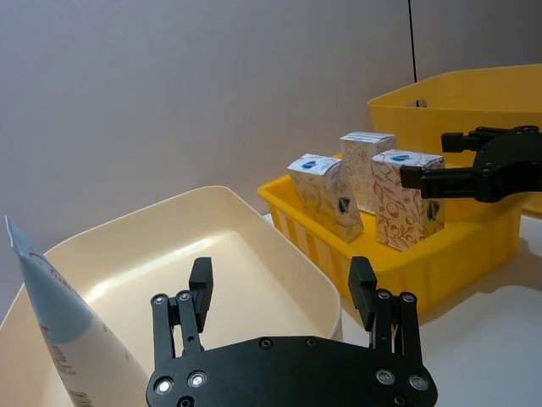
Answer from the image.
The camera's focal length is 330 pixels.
(1) Is point column 362, row 369 at less than 7 cm from the camera? Answer yes or no.
Solution: No
(2) Is point column 54, row 229 at less than 19 cm from the camera? Answer yes or no.
Solution: No
(3) Is point column 223, row 170 at less than 120 cm from the camera? Answer yes or no.
Solution: Yes
(4) Is point column 374, row 371 at less than 20 cm from the camera? Answer yes or no.
Solution: Yes
(5) Is point column 78, row 361 at less than 30 cm from the camera? Answer yes or no.
Solution: Yes
(6) Is point column 142, row 383 at less than 10 cm from the camera? Answer yes or no.
Solution: No
(7) Looking at this photo, what's the depth of point column 265, row 106 (centimetres)?
Solution: Depth: 48.3 cm.
(8) Point column 142, row 383 and point column 374, row 371: distance (centimetres)?
Solution: Straight line: 19.4 cm.
